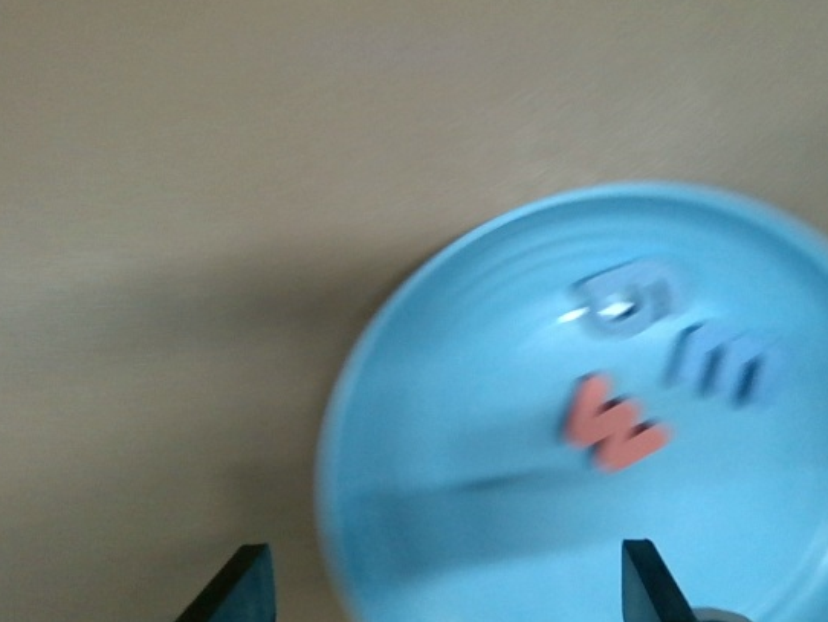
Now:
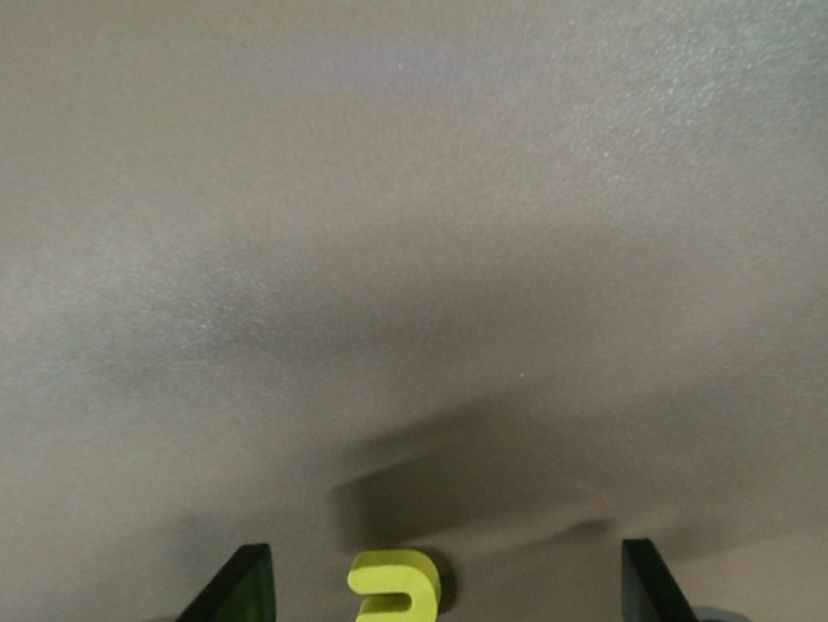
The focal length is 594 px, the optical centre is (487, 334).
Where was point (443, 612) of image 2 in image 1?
out of view
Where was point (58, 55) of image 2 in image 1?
out of view
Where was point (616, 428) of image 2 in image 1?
out of view
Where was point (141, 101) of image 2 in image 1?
out of view
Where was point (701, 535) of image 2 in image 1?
out of view
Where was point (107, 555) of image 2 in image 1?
out of view
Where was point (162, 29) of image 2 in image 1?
out of view
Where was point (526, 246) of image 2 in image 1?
[65, 612]
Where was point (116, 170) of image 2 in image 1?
out of view
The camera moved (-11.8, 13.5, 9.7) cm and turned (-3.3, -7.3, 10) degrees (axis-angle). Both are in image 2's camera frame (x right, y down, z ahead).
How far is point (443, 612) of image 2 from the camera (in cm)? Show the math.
Same point in image 1: out of view, so can't triangulate
Depth by eye ≈ 16.9 cm
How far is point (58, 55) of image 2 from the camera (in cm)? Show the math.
Same point in image 1: out of view, so can't triangulate
Depth by eye ≈ 14.2 cm
